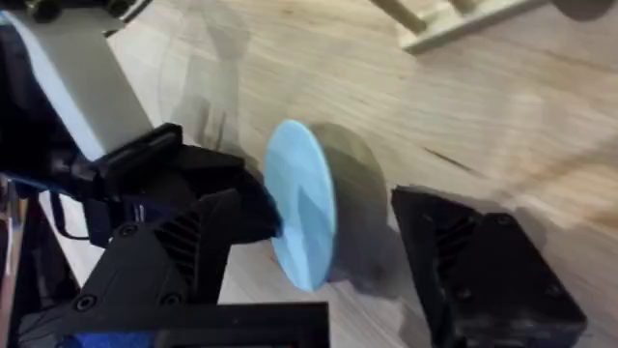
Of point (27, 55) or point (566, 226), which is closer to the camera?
point (566, 226)

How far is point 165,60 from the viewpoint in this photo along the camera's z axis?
417 mm

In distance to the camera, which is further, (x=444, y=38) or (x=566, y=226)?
(x=444, y=38)

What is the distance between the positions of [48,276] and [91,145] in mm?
2628

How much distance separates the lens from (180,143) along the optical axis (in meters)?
0.301

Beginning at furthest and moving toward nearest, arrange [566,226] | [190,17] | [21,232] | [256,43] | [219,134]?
[21,232]
[190,17]
[219,134]
[256,43]
[566,226]

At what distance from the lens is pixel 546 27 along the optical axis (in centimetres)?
17.0

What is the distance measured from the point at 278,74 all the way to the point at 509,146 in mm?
182

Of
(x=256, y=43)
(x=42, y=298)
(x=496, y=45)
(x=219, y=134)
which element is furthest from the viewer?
(x=42, y=298)

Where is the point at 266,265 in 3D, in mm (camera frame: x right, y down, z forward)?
(-39, 81, 297)

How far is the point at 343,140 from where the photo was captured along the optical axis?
0.813ft

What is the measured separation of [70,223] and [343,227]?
626 mm

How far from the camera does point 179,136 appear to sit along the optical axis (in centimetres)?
29.9

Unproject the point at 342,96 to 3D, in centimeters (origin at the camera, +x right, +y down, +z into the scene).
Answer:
(2.0, -5.1, 24.9)

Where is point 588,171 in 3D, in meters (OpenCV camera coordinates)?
(0.124, 0.001, 0.159)

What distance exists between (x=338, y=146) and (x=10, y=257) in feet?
5.128

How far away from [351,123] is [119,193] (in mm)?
163

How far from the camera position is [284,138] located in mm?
248

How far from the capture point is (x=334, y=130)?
0.252 m

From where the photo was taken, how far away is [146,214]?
23.9 cm

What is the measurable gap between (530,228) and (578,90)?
0.223 feet

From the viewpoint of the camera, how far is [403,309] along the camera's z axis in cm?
21.6

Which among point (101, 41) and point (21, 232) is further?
point (21, 232)
